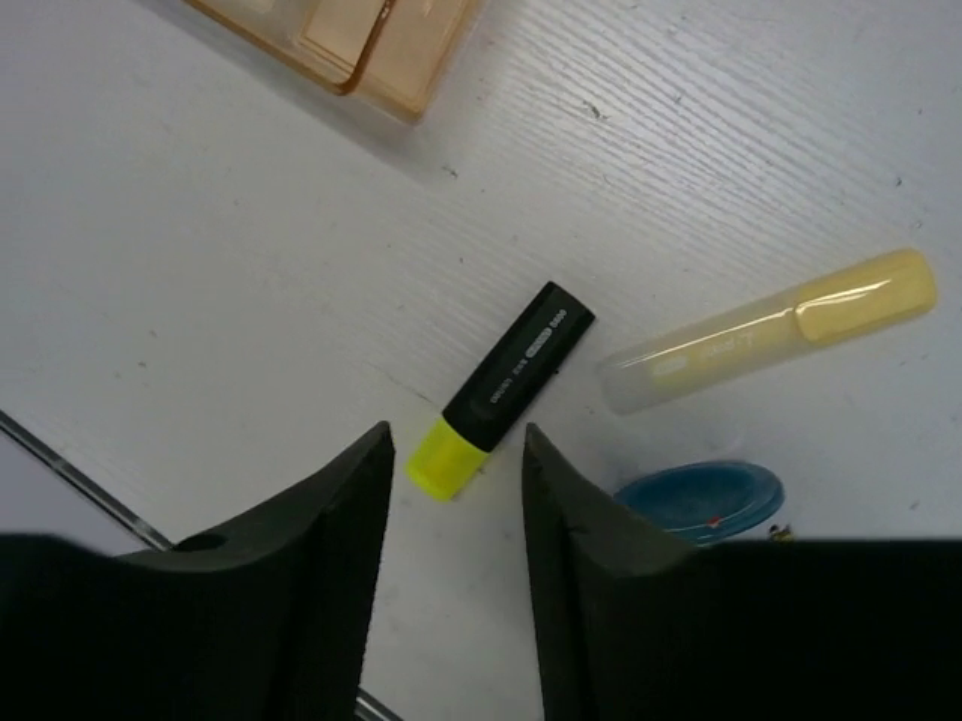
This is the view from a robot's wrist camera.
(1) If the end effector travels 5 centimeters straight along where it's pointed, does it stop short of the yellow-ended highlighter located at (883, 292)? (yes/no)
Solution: yes
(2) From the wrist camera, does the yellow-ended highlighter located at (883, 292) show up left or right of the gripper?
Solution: right
